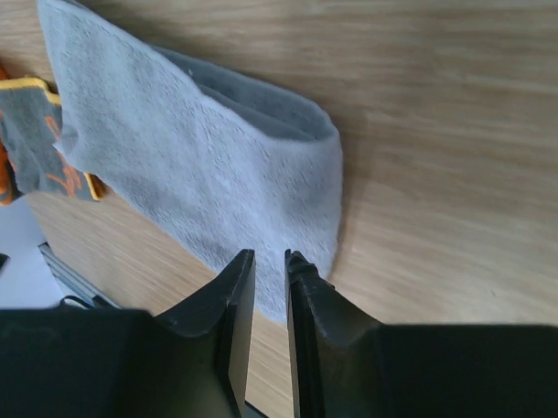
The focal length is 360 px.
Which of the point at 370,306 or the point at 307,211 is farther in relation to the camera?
the point at 370,306

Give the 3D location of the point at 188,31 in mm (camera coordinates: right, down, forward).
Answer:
(-47, -92, 185)

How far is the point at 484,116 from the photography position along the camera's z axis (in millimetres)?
121

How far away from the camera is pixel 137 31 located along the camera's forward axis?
210mm

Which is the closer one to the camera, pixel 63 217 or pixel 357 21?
pixel 357 21

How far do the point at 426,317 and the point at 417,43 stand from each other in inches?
4.98

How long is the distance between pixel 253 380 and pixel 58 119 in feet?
1.028

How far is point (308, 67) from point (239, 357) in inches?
4.67

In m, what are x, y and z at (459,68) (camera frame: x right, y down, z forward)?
(0.060, -0.047, 0.119)

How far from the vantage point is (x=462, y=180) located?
0.135 metres

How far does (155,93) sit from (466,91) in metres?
0.154

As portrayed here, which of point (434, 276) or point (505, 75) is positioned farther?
point (434, 276)

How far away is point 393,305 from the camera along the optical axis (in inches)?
7.40

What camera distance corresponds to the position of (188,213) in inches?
9.24

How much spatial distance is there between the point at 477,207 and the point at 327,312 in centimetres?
8.8

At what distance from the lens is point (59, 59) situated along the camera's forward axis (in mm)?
232

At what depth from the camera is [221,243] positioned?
0.228 meters

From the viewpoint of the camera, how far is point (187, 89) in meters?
0.175

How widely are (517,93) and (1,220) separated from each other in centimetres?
77.4

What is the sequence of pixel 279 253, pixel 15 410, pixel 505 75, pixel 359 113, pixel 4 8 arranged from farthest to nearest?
pixel 4 8, pixel 279 253, pixel 359 113, pixel 505 75, pixel 15 410

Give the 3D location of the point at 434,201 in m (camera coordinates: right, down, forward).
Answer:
(0.063, -0.003, 0.147)

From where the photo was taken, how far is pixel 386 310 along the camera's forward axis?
0.193m

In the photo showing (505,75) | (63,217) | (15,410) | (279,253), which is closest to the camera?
(15,410)
